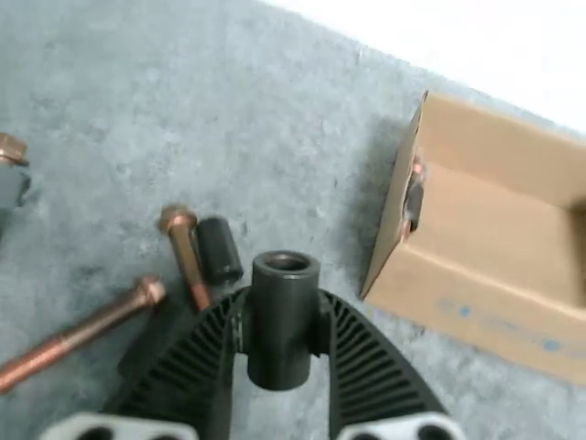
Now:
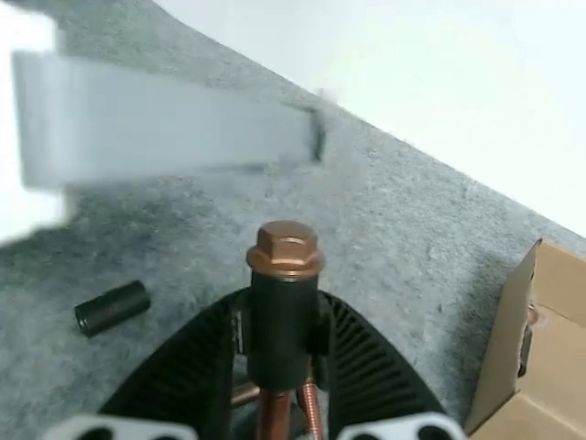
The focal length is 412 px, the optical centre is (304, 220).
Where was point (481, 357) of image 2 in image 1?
[378, 223]
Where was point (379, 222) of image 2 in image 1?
[268, 103]
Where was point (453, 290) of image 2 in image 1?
[349, 163]
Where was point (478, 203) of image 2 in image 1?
[372, 68]
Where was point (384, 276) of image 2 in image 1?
[276, 160]
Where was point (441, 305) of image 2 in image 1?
[337, 180]
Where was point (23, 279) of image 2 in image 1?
out of view
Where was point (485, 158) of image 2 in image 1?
[377, 17]
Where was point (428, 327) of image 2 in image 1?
[325, 204]
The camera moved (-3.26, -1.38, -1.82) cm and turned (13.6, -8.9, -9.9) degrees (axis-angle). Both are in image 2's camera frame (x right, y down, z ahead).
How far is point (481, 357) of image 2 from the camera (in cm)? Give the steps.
Match in image 1: (378, 223)
Lens distortion: small
Without the rotation = (378, 223) rotated by (-13.6, 8.9, 9.9) degrees = (440, 345)
Shift in x = 440 - 481 = -41 px
Pixels from centre = 440 - 304 = 136 px
Depth = (focal length × move right - pixels from centre × move ahead) / shift = (412 × (-3.26) - 136 × (-1.82)) / (-41) = (-1343.12 - (-247.52)) / (-41) = -1095.6 / (-41) = 26.7 cm
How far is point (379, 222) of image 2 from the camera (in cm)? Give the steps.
Match in image 1: (268, 103)
Lens distortion: small
Without the rotation = (268, 103) rotated by (-13.6, 8.9, 9.9) degrees = (344, 205)
Shift in x = 344 - 379 = -35 px
Pixels from centre = 344 - 304 = 40 px
Depth = (focal length × move right - pixels from centre × move ahead) / shift = (412 × (-3.26) - 40 × (-1.82)) / (-35) = (-1343.12 - (-72.8)) / (-35) = -1270.32 / (-35) = 36.3 cm
